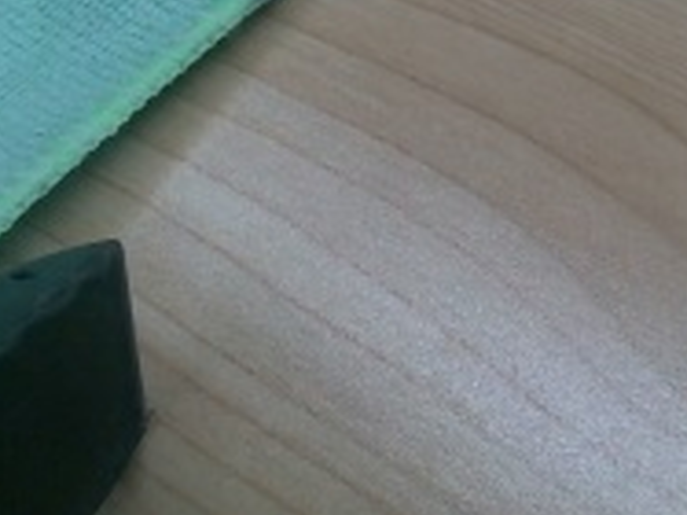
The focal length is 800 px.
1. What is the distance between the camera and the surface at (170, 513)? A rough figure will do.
10 cm.
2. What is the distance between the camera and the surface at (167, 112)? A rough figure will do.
12 cm.
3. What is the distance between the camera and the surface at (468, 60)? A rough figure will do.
12 cm.
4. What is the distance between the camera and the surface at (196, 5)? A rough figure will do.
13 cm.
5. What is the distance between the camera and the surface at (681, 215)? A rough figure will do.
10 cm.
